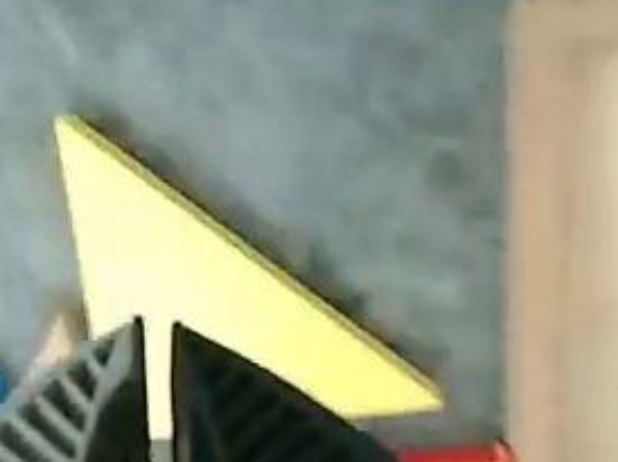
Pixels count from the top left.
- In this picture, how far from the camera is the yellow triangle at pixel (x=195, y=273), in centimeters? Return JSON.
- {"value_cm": 21}
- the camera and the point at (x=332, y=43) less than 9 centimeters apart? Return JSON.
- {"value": false}
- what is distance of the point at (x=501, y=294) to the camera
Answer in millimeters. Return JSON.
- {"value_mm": 216}
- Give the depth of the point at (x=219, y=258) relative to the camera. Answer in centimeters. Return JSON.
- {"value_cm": 21}
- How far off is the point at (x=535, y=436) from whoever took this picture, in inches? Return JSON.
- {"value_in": 9}
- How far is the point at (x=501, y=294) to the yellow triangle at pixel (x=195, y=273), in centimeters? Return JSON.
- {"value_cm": 6}
